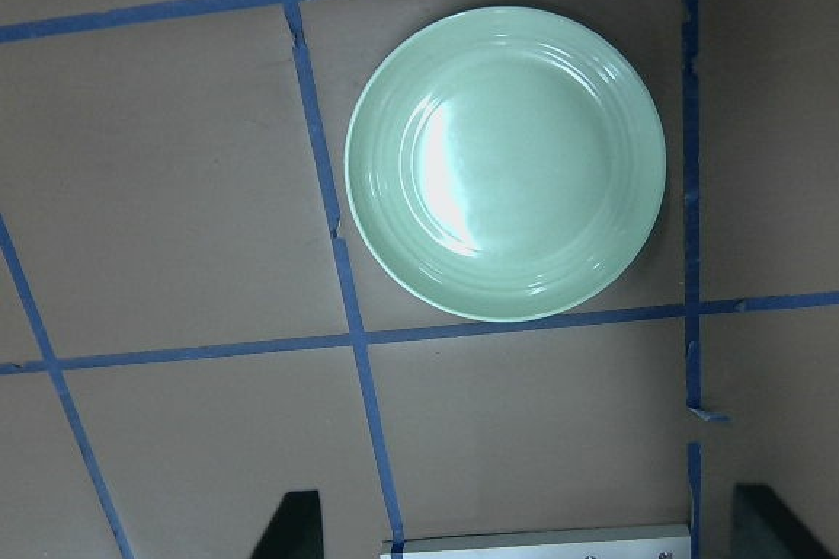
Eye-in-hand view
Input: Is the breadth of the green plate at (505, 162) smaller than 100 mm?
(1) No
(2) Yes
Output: (1)
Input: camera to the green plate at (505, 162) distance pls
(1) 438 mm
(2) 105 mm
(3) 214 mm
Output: (1)
